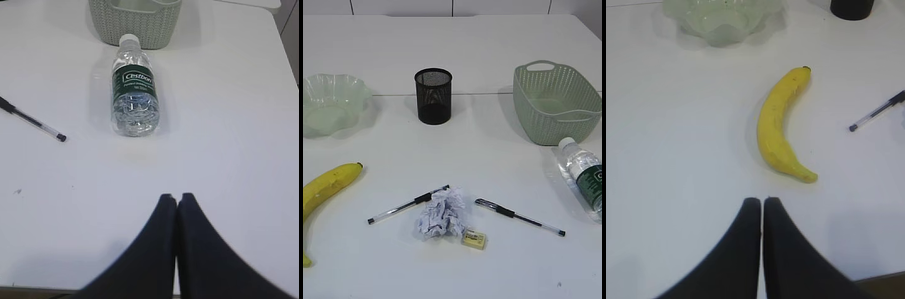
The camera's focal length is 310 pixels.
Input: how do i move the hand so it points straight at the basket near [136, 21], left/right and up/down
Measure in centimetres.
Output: 5.3 centimetres left, 4.0 centimetres up.
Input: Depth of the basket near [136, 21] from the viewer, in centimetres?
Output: 48.2 centimetres.
